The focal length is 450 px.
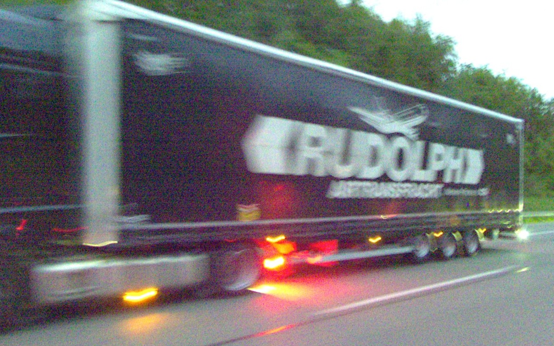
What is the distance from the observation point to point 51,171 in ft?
17.0

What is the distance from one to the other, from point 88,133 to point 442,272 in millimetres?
7614

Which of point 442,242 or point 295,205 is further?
point 442,242

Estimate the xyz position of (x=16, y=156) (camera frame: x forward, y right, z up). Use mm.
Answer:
(4963, -2925, 178)

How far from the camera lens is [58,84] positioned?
5.35m

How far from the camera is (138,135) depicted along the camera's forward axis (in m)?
6.05

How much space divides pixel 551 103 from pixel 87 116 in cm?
9032

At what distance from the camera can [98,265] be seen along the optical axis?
18.2 feet

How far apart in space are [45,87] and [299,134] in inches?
162

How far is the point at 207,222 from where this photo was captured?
21.4 feet

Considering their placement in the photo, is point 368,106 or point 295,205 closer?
point 295,205

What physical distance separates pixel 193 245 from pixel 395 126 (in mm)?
5230

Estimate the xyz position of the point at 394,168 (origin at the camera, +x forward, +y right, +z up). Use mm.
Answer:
(9805, 2547, 83)

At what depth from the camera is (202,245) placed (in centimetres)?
681

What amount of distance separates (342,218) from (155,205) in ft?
12.8

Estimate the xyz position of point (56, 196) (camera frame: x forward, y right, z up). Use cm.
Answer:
(521, -260, -27)

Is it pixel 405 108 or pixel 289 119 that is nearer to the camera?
pixel 289 119

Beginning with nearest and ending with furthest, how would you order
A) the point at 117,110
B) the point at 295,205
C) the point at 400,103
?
1. the point at 117,110
2. the point at 295,205
3. the point at 400,103

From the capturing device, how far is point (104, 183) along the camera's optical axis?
18.2ft

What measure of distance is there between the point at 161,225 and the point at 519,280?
22.3ft

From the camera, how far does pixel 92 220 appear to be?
5485 mm

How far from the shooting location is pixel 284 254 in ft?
29.4

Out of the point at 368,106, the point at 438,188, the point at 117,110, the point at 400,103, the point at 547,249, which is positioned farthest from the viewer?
the point at 547,249
